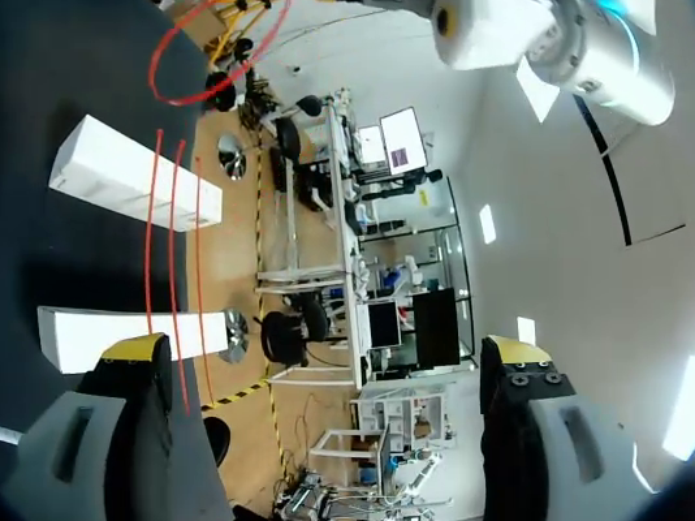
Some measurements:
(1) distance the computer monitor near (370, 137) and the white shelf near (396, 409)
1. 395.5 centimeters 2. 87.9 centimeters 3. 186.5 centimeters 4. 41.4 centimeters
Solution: 1. 395.5 centimeters
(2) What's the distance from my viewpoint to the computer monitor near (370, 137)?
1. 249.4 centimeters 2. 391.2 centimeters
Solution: 1. 249.4 centimeters
